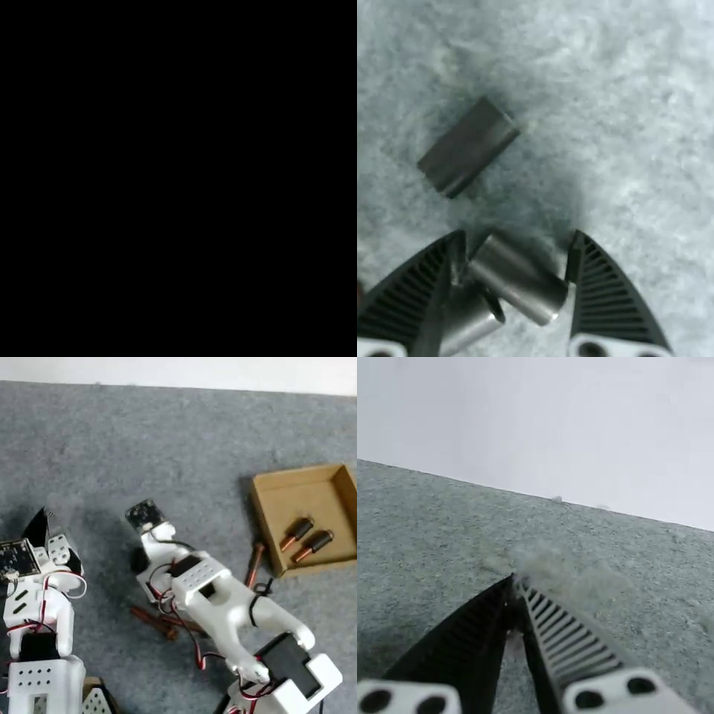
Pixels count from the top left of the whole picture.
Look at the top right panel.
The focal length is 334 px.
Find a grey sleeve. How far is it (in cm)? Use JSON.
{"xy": [520, 279], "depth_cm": 10.6}
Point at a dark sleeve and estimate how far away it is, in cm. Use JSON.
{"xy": [469, 146], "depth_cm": 10.6}
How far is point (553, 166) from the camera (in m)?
0.117
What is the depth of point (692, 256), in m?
0.118
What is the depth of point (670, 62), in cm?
11.4
